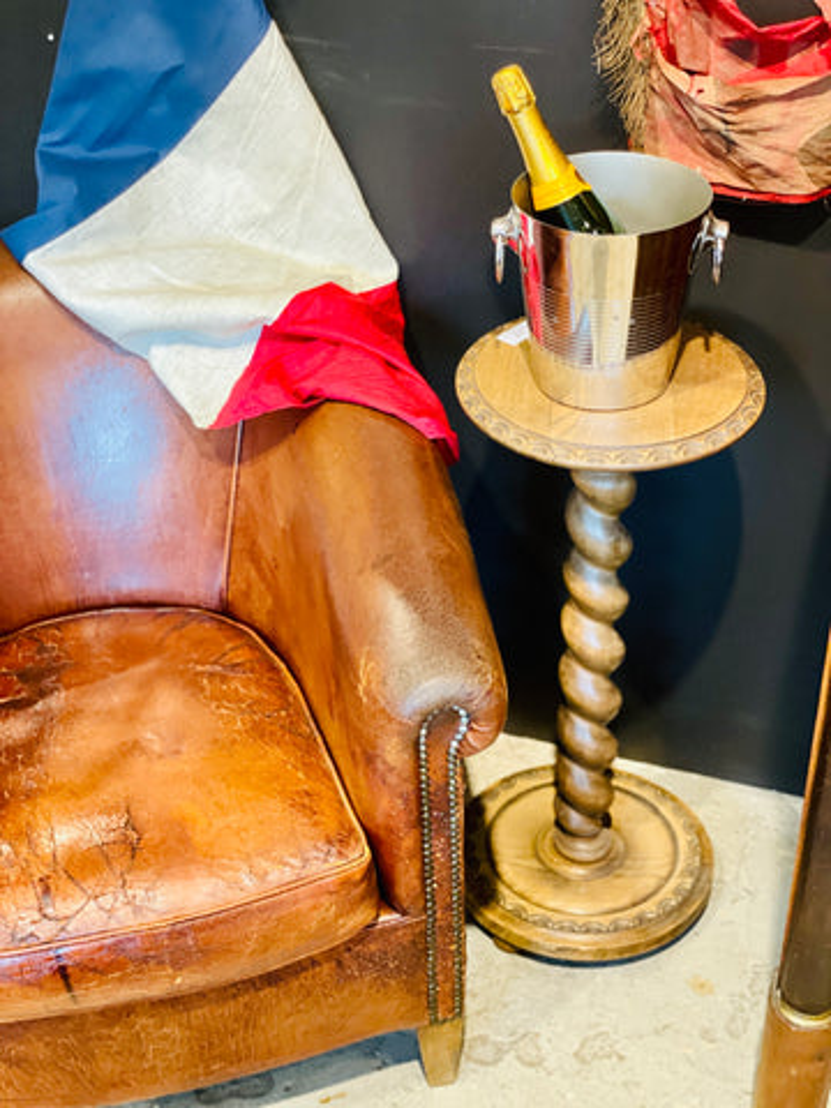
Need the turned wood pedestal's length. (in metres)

0.72 m

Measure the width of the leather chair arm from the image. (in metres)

0.23 m

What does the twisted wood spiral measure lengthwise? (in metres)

0.42 m

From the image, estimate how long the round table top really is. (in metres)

0.30 m

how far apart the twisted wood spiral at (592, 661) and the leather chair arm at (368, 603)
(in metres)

0.35 m

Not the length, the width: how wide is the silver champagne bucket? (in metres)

0.19 m

